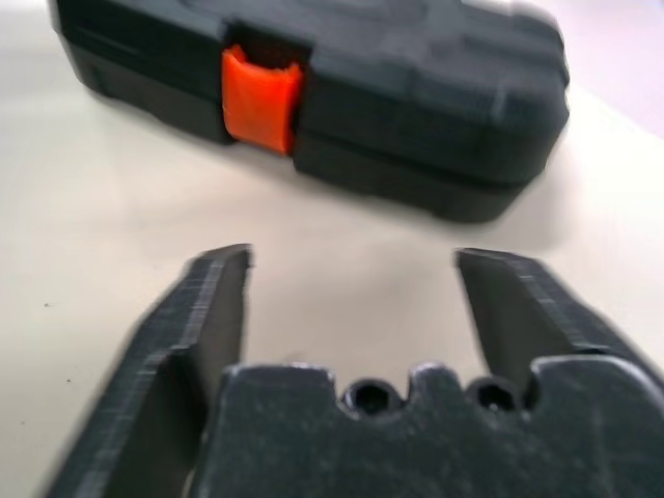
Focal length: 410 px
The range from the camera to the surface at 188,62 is 16.7 centimeters.
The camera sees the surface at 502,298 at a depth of 8.1 centimeters.
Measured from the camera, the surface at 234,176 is 17.7 centimeters away.
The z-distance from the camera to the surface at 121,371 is 5.9 centimeters.
